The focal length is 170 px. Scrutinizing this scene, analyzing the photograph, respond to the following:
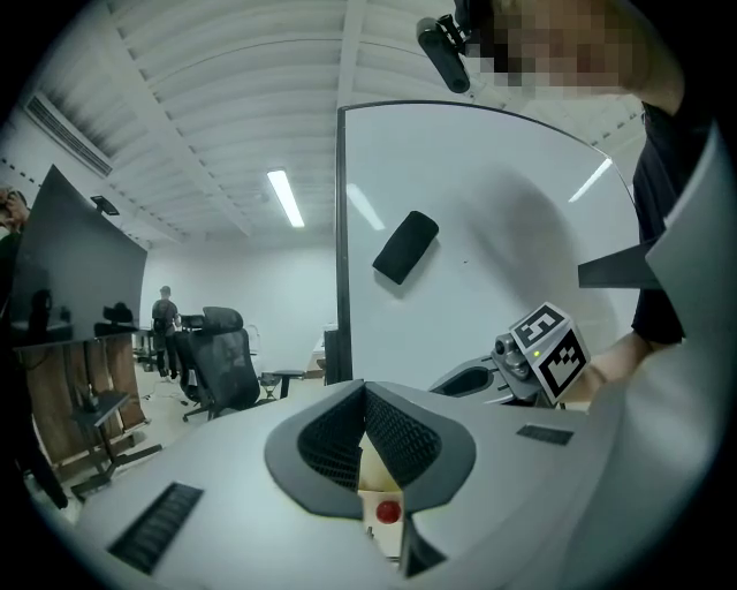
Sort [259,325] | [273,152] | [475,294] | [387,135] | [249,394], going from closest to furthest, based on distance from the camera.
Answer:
[475,294] → [387,135] → [249,394] → [273,152] → [259,325]

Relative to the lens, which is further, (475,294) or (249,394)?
(249,394)

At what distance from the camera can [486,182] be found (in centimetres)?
27.2

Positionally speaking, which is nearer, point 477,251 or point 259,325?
point 477,251

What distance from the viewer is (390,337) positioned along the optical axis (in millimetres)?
259

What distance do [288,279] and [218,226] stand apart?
1943 millimetres

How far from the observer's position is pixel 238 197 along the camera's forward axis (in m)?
2.165

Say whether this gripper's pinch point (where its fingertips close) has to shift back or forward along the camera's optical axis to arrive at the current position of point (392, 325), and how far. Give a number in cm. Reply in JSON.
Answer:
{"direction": "forward", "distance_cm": 15.1}

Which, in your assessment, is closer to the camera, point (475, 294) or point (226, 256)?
point (475, 294)

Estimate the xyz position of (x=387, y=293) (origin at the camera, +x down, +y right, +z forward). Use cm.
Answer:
(0.3, 3.2, 26.8)

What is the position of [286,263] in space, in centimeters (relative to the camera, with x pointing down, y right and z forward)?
(-53.6, -152.9, 310.8)

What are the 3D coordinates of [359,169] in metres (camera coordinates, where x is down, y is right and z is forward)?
(-0.243, -0.014, 0.306)

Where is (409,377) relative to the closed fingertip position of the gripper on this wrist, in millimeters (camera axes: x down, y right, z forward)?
(79, 58, 139)

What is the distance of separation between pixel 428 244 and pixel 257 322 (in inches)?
135.99

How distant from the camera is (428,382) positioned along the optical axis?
0.244m

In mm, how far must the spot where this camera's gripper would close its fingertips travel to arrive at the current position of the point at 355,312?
163

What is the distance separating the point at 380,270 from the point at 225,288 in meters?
3.812

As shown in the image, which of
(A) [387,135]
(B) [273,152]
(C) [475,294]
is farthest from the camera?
(B) [273,152]

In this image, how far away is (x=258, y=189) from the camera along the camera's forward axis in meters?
2.098

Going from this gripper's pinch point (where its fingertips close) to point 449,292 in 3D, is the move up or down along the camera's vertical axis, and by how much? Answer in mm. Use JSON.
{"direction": "up", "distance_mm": 52}

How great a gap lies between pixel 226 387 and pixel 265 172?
239.5 centimetres

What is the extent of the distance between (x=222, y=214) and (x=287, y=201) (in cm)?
174.5

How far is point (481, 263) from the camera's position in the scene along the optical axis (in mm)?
256

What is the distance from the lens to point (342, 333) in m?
0.266

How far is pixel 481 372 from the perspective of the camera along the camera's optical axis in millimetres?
185

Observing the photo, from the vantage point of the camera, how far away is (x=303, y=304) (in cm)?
306.9

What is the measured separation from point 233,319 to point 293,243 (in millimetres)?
2473
